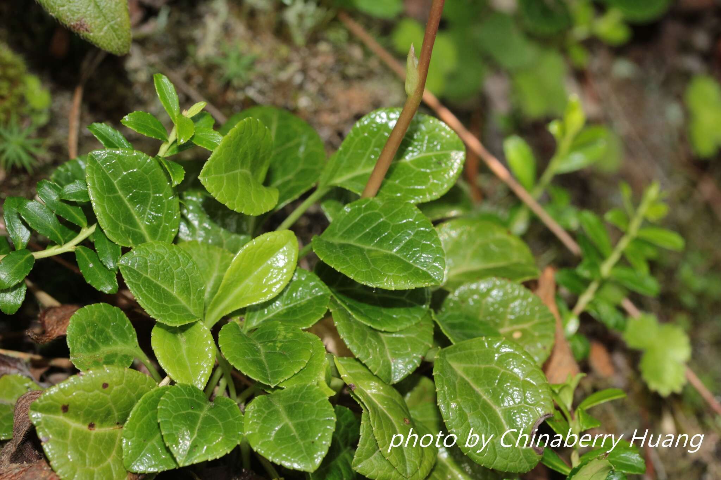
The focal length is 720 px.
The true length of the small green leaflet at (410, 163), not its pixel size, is 3 cm.
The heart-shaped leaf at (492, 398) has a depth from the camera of 14 cm.
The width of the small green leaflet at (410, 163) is 2 cm.
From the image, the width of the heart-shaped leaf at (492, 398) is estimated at 2 cm.
